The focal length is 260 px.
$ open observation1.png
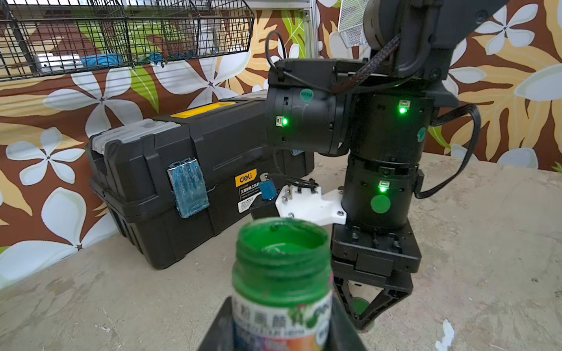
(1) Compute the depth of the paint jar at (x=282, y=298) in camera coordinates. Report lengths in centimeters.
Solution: 7.1
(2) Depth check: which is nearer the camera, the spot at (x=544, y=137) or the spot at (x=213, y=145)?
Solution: spot at (x=213, y=145)
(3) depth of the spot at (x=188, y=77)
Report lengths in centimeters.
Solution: 59.9
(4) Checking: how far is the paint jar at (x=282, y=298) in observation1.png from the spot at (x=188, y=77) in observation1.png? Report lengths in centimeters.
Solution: 61.8
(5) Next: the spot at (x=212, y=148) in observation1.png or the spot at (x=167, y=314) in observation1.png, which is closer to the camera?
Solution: spot at (x=167, y=314) in observation1.png
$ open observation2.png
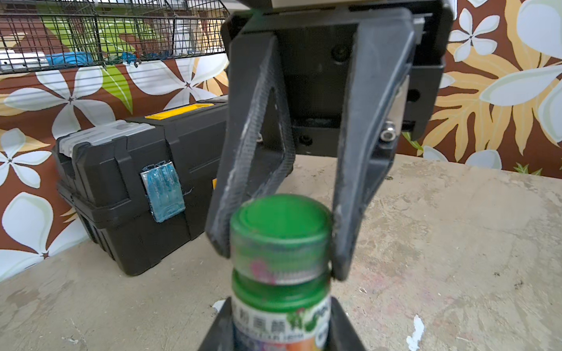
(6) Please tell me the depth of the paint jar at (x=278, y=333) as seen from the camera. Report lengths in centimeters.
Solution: 7.1
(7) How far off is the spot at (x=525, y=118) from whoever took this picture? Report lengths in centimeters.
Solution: 55.5
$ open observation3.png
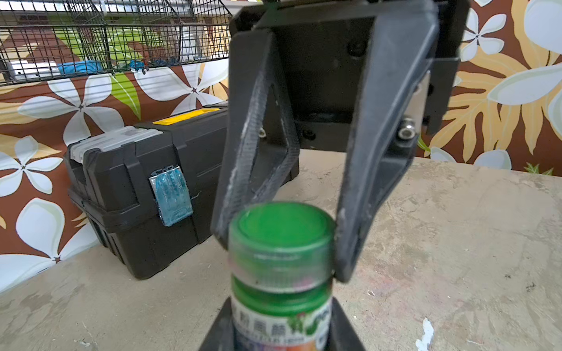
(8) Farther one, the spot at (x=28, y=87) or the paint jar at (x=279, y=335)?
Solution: spot at (x=28, y=87)
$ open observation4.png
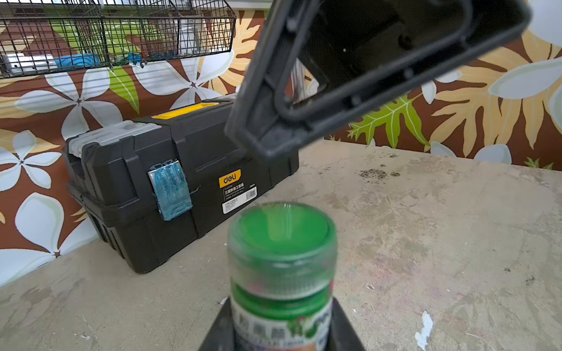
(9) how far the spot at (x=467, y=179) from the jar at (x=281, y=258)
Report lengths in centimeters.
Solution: 57.6
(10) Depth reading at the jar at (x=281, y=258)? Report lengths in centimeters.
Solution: 6.6
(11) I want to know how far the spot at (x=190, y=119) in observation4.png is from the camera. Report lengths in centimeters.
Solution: 42.1
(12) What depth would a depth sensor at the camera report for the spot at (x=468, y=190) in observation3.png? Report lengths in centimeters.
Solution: 49.9
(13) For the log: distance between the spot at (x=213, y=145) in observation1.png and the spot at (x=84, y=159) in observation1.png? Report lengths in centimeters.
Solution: 27.5
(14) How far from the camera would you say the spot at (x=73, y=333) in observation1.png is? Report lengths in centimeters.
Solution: 32.9
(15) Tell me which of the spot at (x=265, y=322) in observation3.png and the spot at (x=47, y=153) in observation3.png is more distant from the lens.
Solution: spot at (x=47, y=153) in observation3.png
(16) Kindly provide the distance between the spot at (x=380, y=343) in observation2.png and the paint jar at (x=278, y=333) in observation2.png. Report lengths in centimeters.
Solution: 25.3
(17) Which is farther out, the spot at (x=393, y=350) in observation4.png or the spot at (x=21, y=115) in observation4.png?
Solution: spot at (x=21, y=115) in observation4.png
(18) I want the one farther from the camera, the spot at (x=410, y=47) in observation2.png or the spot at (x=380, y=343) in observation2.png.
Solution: spot at (x=380, y=343) in observation2.png
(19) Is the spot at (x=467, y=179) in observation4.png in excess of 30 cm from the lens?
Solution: yes
